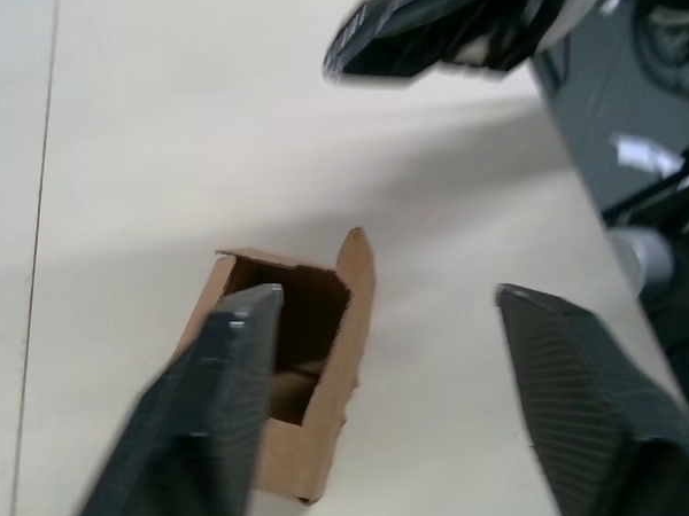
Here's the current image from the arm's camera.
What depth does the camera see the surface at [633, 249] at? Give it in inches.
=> I'd estimate 16.0 in.
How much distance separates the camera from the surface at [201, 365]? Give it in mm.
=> Roughly 64 mm from the viewpoint.
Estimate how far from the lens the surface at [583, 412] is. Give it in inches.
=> Maybe 2.5 in.
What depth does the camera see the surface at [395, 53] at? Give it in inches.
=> Depth: 5.8 in.
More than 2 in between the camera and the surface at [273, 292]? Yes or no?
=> yes
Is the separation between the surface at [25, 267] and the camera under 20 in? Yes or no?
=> yes
